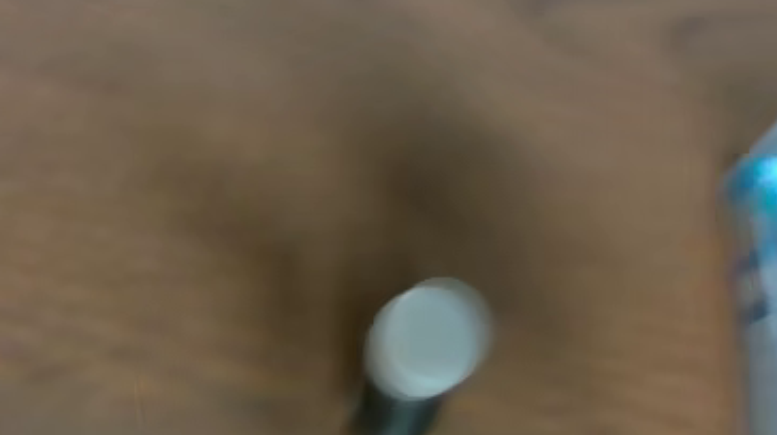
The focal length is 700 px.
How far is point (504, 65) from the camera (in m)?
0.385
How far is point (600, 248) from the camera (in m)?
0.352
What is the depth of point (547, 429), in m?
0.313
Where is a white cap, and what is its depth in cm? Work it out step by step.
Pixel: (430, 331)
Endpoints: (403, 292), (451, 387)
Size in pixels = √((451 − 403)² + (387 − 292)²) = 106 px
Real size ≈ 3.1 cm
Depth = focal length × real size ÷ size in pixels = 700 × 3.1 ÷ 106 = 20.5 cm
